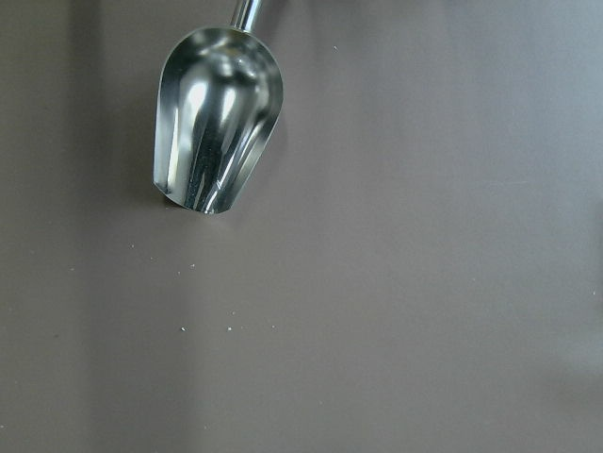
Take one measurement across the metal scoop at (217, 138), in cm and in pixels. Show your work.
Physical span ≈ 14.5 cm
Edge pixels: (212, 214), (225, 27)
Span in the image = sqrt((225 - 212)^2 + (214 - 27)^2) = 187 px
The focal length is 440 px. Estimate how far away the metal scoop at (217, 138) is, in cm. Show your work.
Depth = focal length * physical span / span in the image = 440 * 14.5 / 187 = 34.1 cm
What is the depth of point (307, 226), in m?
0.385
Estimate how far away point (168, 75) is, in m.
0.339
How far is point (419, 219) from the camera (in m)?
0.391
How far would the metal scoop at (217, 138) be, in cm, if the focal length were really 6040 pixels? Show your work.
Depth = focal length * physical span / span in the image = 6040 * 14.5 / 187 = 468.3 cm
